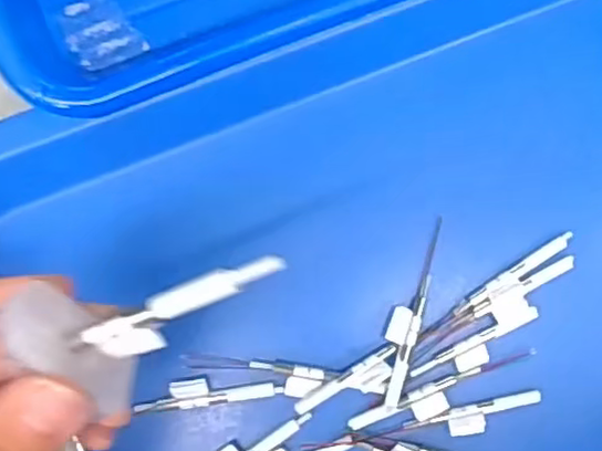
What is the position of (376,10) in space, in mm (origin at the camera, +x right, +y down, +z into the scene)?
(30, -78, 281)

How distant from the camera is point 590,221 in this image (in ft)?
0.984

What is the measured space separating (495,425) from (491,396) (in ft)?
0.040

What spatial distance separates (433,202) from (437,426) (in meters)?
0.095

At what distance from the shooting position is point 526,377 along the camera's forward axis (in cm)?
29.0

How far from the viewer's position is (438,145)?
30.6 centimetres

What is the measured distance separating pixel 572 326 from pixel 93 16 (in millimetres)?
228

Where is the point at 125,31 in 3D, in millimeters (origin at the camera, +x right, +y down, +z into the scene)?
(-65, -72, 299)

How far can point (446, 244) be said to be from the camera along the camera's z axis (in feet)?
0.988

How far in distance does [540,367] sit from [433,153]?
10.2cm

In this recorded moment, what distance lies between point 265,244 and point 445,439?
0.112m

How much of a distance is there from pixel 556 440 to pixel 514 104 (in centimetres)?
14.4

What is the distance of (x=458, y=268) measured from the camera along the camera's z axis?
11.79 inches

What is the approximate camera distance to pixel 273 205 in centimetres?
30.8

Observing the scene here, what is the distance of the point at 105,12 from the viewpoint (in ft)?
0.982

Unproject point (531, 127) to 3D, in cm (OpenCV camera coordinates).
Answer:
(9.8, -4.0, 30.4)

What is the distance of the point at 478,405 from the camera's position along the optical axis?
28.8cm

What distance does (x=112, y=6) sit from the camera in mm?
298
